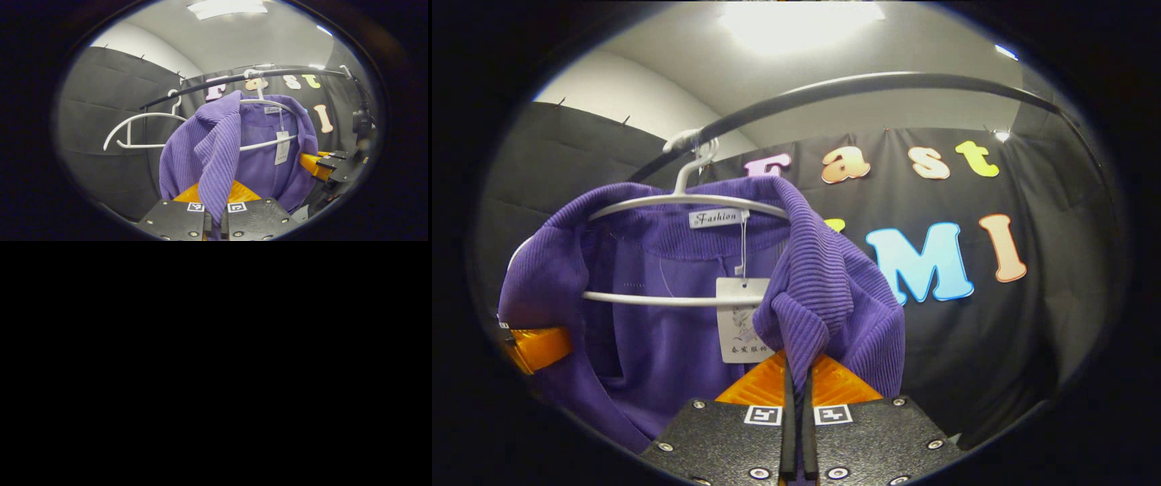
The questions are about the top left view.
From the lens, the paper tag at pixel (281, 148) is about 208 mm away.
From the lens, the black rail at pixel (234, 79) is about 248 mm away.
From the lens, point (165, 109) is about 1024 mm away.
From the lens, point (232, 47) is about 1806 mm away.
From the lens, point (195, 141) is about 149 mm away.
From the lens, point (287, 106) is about 216 mm away.
